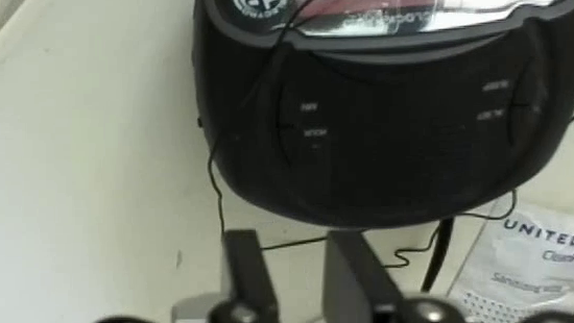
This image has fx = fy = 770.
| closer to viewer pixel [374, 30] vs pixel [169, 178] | Pixel [374, 30] |
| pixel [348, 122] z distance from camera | 273 millimeters |
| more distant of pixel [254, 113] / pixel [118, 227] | Pixel [118, 227] |
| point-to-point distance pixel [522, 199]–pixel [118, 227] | 183 millimeters |
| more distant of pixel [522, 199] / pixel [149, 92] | Pixel [522, 199] |
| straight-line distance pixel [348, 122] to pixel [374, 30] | 32 millimeters |
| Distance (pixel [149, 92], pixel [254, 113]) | 58 millimeters |
